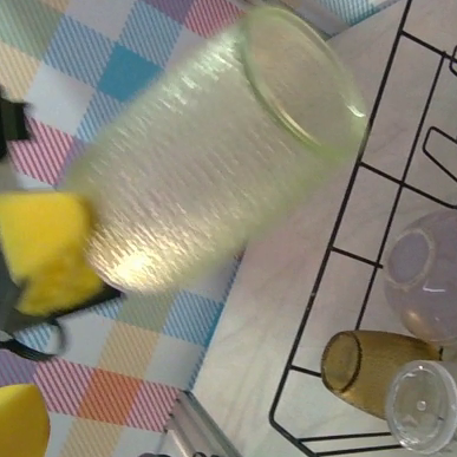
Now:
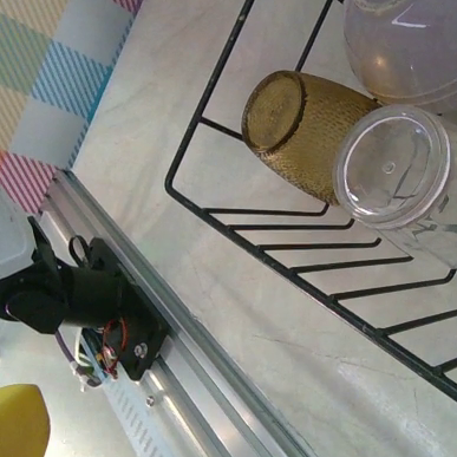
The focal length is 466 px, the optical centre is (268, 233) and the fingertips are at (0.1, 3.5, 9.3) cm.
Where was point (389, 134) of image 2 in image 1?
[418, 381]
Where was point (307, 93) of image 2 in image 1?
[362, 348]
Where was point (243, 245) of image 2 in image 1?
out of view
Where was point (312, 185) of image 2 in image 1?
[377, 412]
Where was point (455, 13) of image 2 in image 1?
out of view
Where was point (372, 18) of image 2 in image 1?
[401, 292]
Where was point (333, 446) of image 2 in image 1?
out of view
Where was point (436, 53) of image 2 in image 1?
[452, 308]
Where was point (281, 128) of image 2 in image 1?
[347, 374]
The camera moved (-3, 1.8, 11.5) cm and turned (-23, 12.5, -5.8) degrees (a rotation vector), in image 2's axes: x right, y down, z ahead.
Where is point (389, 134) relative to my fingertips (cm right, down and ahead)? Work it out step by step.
In image 1: (418, 381)
Lens distortion: small
Without the rotation = (418, 381) rotated by (23, -12.5, 5.8) degrees = (301, 195)
Disparity in x = 301 − 389 = -88 px
Pixels from centre = 301 − 268 = 33 px
Depth = (focal length × move right − pixels from centre × move ahead) / disparity = (466 × (-3) − 33 × 11.5) / (-88) = (-1398 − 379.5) / (-88) = -1777.5 / (-88) = 20.2 cm
Right of the camera = (x − centre x) × depth / focal length = (389 − 268) × 20.2 / 466 = 5.2 cm
Down from the camera = (y − centre y) × depth / focal length = (134 − 233) × 20.2 / 466 = -4.3 cm
Offset = (right, down, depth) − fingertips = (5.2, -4.3, 20.2) − (0.1, 3.5, 9.3) = (5.1, -7.8, 10.9) cm
Is that point where the fingertips would close? no
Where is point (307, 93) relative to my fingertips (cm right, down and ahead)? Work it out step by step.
In image 1: (362, 348)
Lens distortion: small
Without the rotation = (362, 348) rotated by (23, -12.5, 5.8) degrees = (255, 161)
Disparity in y = 161 − 93 = 68 px
Pixels from centre = 161 − 233 = -72 px
Depth = (focal length × move down − pixels from centre × move ahead) / disparity = (466 × 1.8 − (-72) × 11.5) / 68 = (838.8 − (-828)) / 68 = 1666.8 / 68 = 24.5 cm
Right of the camera = (x − centre x) × depth / focal length = (307 − 268) × 24.5 / 466 = 2.1 cm
Down from the camera = (y − centre y) × depth / focal length = (93 − 233) × 24.5 / 466 = -7.4 cm
Offset = (right, down, depth) − fingertips = (2.1, -7.4, 24.5) − (0.1, 3.5, 9.3) = (2.0, -10.9, 15.2) cm
Is that point where the fingertips would close? no
